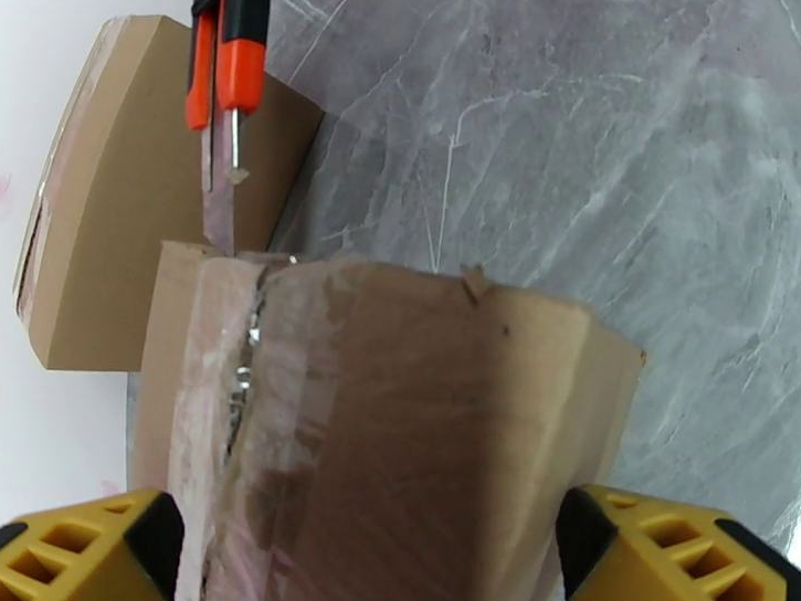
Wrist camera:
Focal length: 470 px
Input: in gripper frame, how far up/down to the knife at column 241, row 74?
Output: up by 84 millimetres
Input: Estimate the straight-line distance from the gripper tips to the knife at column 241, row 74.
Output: 116 millimetres
